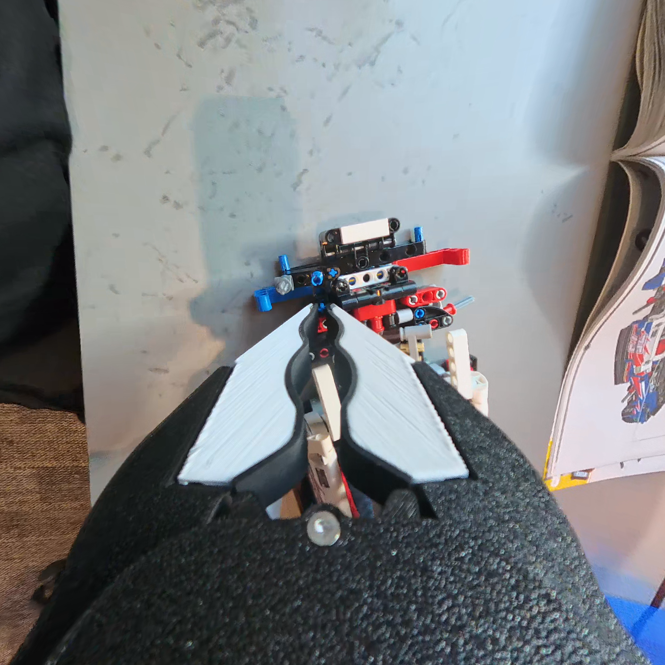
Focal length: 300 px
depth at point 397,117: 6.4 inches.
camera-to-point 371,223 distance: 5.9 inches.
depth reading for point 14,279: 6.0 inches.
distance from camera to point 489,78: 6.6 inches.
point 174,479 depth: 2.4 inches.
